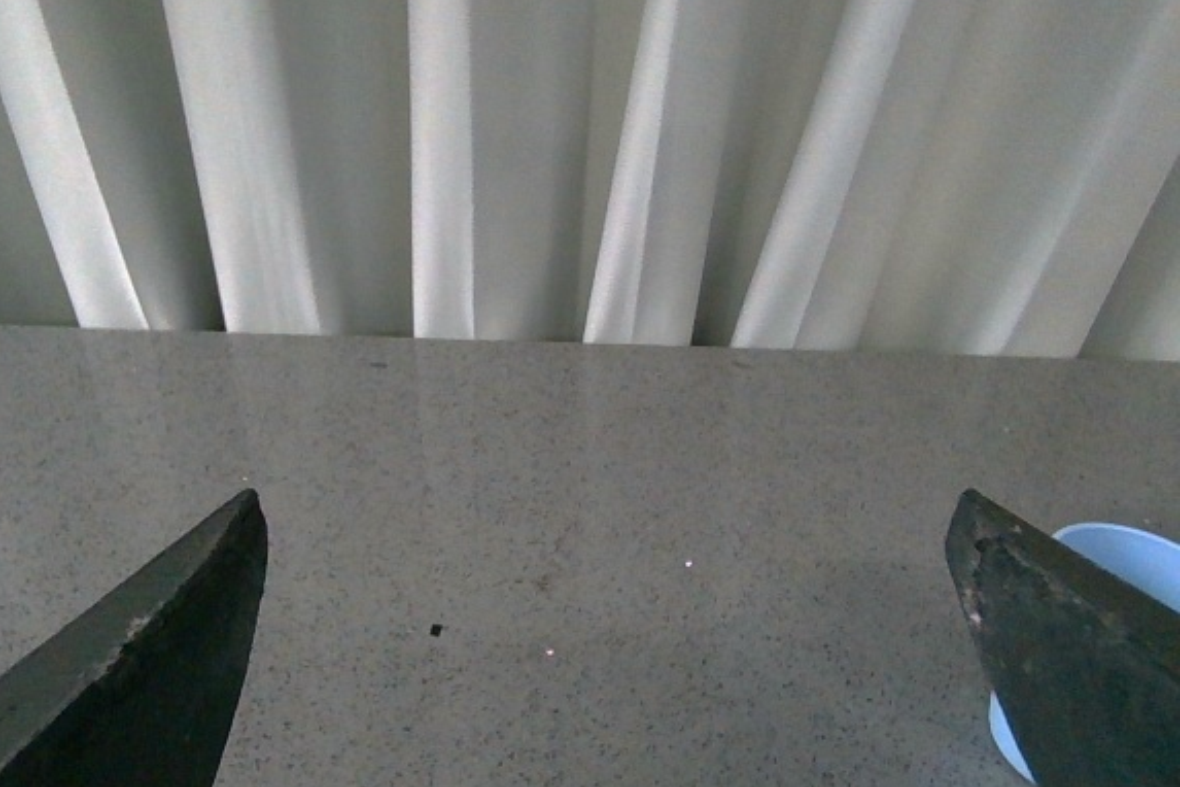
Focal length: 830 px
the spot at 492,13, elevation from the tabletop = 25.1 centimetres
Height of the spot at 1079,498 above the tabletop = 0.0 centimetres
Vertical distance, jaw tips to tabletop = 27.8 centimetres
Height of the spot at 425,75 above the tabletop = 21.3 centimetres
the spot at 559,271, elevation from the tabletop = 5.1 centimetres
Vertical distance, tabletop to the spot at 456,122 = 18.3 centimetres
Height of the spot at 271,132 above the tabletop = 17.1 centimetres
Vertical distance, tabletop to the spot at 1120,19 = 25.8 centimetres
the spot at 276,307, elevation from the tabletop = 2.4 centimetres
